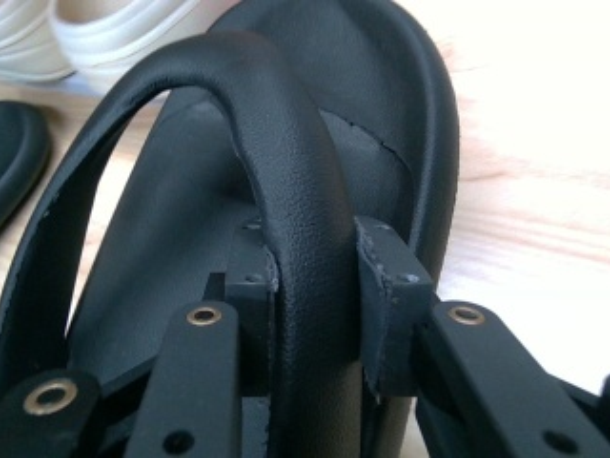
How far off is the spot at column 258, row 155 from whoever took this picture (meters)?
About 0.084 meters.
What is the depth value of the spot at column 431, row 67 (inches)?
About 4.7 inches.
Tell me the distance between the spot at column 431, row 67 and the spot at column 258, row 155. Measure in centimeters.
About 6.4 centimeters.
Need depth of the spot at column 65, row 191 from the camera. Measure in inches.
About 5.1 inches.
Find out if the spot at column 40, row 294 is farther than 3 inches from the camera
Yes.
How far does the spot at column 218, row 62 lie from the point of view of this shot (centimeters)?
About 9.2 centimeters.
